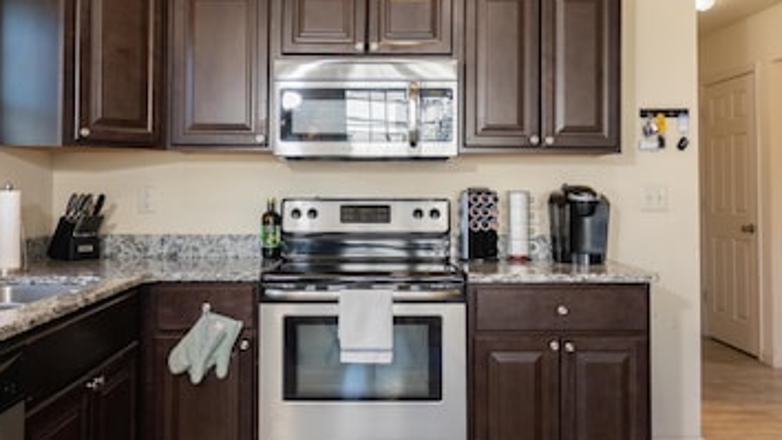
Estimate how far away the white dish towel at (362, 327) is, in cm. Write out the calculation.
Endpoints: (365, 288), (365, 364)
Actual span ≈ 28.0 cm
Apparent span = 364 - 288 = 76 px
Focal length ≈ 740 px
Distance = focal length * actual span / apparent span = 740 * 28.0 / 76 = 272.6 cm
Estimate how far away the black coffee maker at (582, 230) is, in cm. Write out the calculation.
Endpoints: (578, 185), (578, 265)
Actual span ≈ 34.1 cm
Apparent span = 265 - 185 = 80 px
Distance = focal length * actual span / apparent span = 740 * 34.1 / 80 = 315.4 cm
